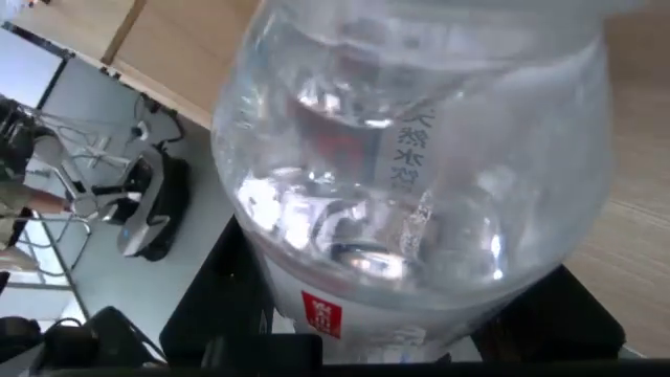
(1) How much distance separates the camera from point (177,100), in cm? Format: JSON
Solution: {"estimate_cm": 75}
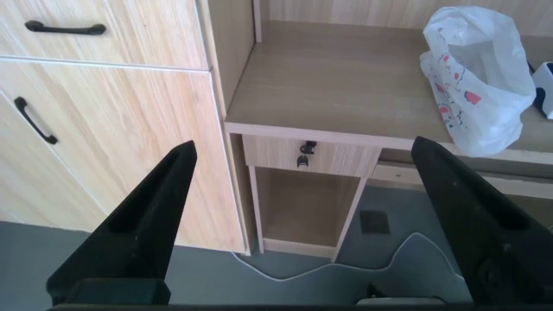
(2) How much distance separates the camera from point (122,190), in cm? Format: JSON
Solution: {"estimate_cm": 71}
